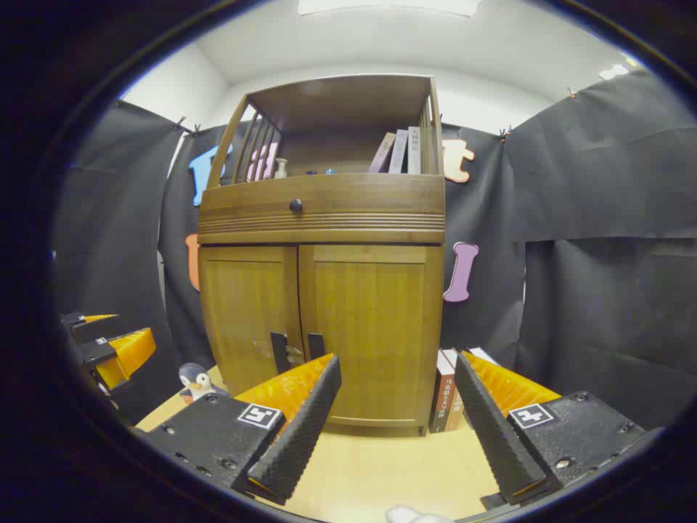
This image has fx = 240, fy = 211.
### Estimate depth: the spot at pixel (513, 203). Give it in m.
It's 0.94 m away.

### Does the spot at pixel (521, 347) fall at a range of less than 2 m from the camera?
yes

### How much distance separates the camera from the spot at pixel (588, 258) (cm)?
Somewhere near 46 cm.

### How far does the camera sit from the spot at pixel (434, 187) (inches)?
Estimated at 16 in.

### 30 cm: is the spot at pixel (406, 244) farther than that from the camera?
yes

